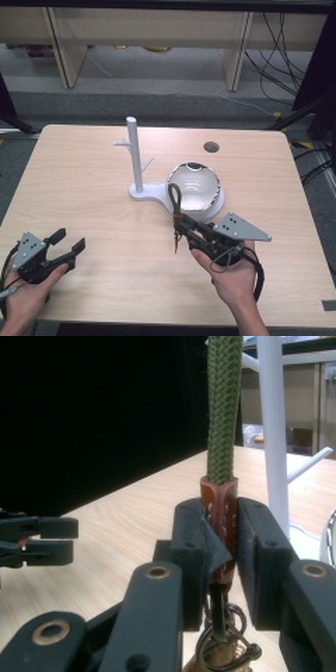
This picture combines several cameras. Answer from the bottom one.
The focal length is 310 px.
> Give me the range from the camera to the surface at (170, 415).
Around 136.2 cm.
> Along the viewing direction, how far away is the surface at (328, 386)?
Around 147.7 cm.
> Estimate how far the surface at (328, 386) lies from the surface at (239, 555) in the physical scene.
Around 171.1 cm.
